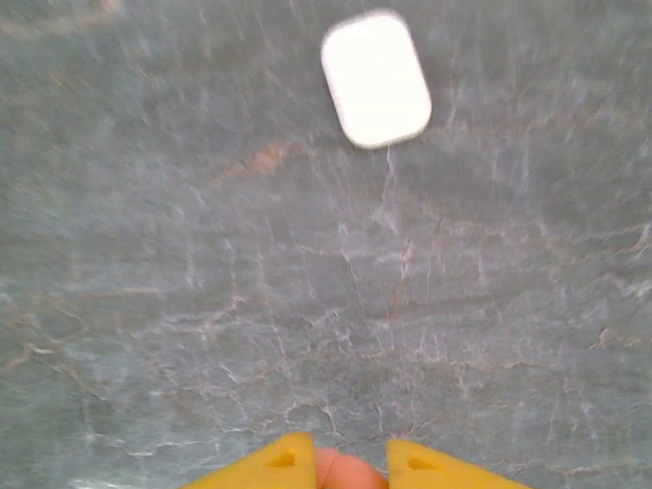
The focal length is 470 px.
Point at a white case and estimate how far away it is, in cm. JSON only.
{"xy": [376, 78], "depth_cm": 21.7}
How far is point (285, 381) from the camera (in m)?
0.235
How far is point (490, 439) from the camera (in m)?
0.237
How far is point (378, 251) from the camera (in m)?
0.236
